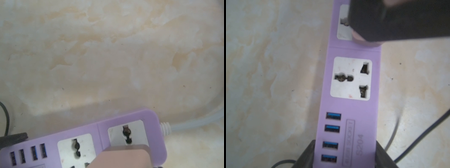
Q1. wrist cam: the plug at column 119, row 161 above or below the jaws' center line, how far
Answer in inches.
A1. up: 0.3

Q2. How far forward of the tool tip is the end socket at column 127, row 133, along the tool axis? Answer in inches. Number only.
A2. 1.1

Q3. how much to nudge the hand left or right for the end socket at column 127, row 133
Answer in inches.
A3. right: 0.3

